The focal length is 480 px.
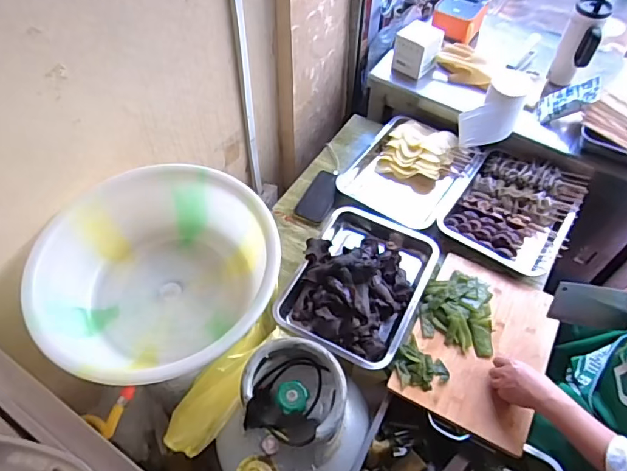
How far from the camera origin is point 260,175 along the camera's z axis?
1.47 meters

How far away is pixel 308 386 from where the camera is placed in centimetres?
88.7

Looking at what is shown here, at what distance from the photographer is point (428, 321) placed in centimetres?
102.2

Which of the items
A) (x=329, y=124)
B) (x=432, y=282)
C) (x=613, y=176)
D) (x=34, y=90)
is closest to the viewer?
(x=34, y=90)

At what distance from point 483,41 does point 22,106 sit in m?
1.33

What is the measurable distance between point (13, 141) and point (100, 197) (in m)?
0.18

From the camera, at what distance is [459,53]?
1.41m

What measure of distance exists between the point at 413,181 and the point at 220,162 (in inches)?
20.15

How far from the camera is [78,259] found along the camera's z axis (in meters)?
0.88

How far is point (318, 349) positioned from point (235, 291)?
20.6 centimetres

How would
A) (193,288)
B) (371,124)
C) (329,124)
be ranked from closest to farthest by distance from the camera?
(193,288) → (371,124) → (329,124)

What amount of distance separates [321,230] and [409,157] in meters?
0.31

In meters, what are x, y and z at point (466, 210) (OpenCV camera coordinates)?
(0.433, -0.071, 1.364)

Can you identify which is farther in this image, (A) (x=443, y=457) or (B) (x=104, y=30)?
(A) (x=443, y=457)

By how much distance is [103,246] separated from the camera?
3.011 feet

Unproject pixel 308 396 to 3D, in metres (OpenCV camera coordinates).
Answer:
(-0.009, 0.287, 0.858)

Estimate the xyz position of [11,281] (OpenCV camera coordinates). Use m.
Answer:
(-0.531, 0.081, 0.833)

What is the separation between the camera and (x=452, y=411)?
93.5 cm

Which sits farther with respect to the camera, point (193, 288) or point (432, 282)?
point (432, 282)

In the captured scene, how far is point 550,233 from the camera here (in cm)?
122.9

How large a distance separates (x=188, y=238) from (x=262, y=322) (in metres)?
0.24

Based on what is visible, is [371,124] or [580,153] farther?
[371,124]

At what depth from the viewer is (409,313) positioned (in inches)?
40.28
